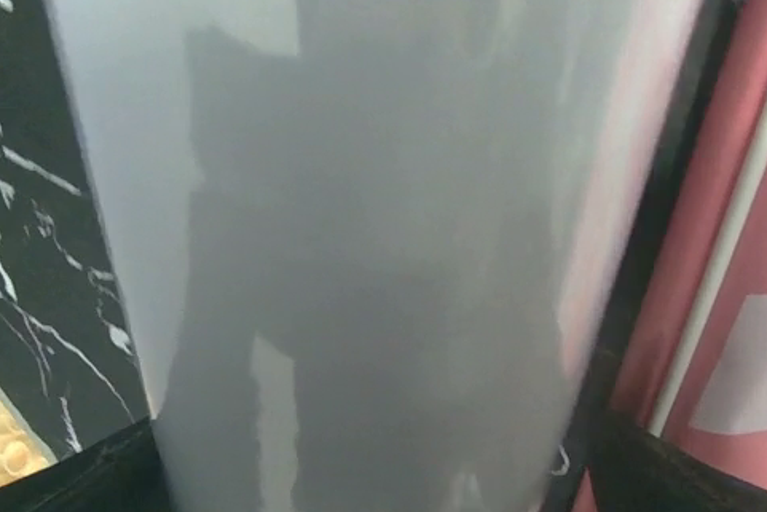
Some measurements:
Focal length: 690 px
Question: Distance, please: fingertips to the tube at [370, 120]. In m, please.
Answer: Around 0.092 m, I'd say.

